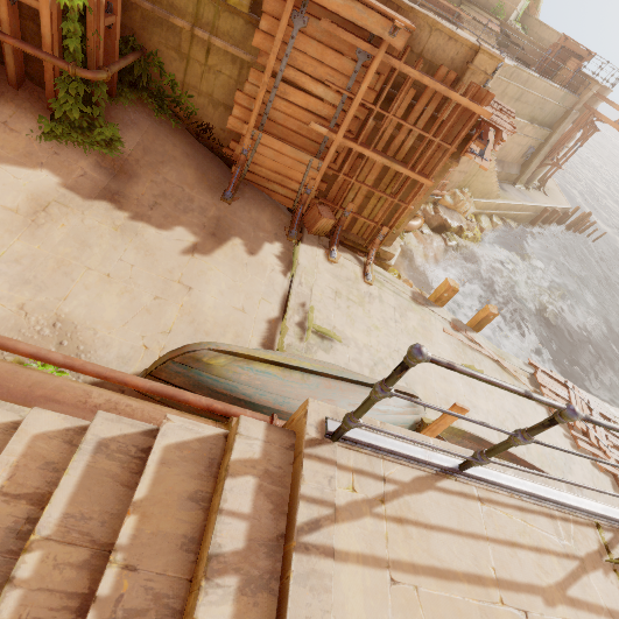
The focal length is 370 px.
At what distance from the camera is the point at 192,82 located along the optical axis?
8.73 meters

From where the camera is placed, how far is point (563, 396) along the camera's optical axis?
13676 millimetres

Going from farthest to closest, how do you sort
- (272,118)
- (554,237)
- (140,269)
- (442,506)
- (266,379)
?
(554,237)
(272,118)
(140,269)
(266,379)
(442,506)

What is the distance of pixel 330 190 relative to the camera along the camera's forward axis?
10.3 meters

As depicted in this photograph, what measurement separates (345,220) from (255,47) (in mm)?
4606

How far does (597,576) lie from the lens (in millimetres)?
2788

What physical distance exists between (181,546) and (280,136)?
915 cm

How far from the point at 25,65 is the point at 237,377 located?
24.3 ft

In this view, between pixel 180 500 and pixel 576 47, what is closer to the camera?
pixel 180 500

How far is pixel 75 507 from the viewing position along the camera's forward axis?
2290 mm

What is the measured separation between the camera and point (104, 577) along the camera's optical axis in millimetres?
1959

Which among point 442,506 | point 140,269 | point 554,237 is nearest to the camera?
point 442,506

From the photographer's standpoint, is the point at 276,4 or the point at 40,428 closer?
the point at 40,428

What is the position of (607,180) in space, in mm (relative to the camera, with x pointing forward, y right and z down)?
(64778, 50234, -21840)

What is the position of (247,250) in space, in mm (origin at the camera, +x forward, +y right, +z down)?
(8365, -1406, -1340)

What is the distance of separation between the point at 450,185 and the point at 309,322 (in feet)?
50.0

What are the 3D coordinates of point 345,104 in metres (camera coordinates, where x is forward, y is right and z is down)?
(8.71, 0.82, -4.77)

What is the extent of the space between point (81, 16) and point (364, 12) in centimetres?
512

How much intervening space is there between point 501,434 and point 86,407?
10.1 m

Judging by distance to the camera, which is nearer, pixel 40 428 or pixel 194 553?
pixel 194 553

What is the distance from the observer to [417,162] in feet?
31.4

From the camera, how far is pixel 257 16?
7823 mm

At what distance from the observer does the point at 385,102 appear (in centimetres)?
875
